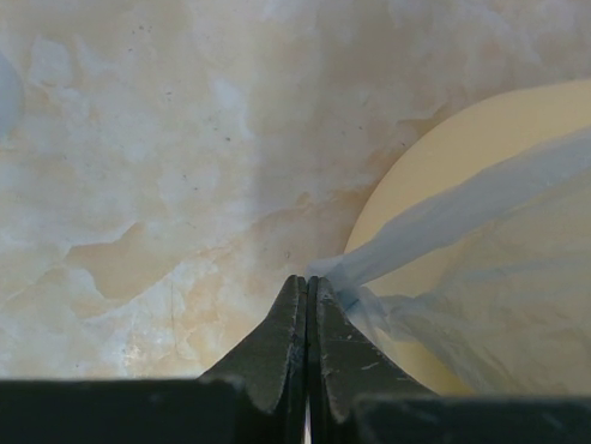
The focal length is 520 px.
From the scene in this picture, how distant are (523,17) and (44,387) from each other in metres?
0.27

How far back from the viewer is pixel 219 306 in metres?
0.23

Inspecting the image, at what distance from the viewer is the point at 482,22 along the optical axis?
0.24 m

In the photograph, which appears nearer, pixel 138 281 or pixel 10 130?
pixel 10 130

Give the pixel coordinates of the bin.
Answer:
[511, 117]

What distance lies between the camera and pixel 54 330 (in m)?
0.21

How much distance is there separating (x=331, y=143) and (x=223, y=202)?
5.4 cm

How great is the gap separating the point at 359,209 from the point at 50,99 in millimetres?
134

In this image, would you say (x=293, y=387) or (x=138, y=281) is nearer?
(x=293, y=387)

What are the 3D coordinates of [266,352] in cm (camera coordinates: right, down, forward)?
(-0.5, 2.3, 9.2)

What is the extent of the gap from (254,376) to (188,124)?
0.479ft

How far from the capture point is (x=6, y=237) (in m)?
0.20

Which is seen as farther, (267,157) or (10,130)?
(267,157)

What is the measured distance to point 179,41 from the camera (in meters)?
0.20

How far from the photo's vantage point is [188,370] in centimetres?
22.8

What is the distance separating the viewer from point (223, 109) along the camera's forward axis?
0.692 feet

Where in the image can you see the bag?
(535, 171)

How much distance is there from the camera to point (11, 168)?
0.19 meters

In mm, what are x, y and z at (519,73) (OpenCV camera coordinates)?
(111, -73, 253)
